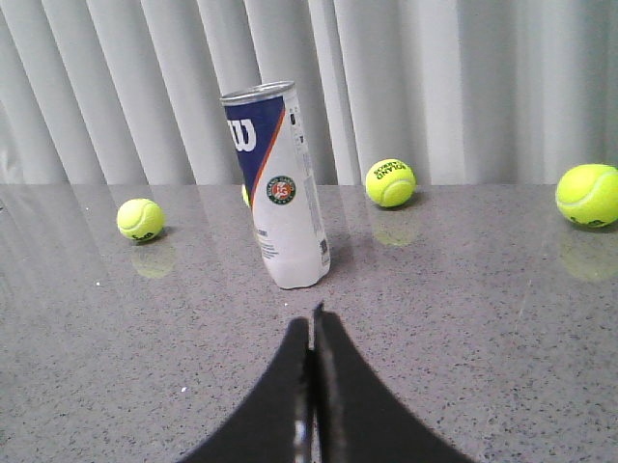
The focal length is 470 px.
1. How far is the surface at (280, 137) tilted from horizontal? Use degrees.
82 deg
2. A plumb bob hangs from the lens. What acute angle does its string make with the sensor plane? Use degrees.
23 deg
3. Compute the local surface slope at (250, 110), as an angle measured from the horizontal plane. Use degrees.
78 deg
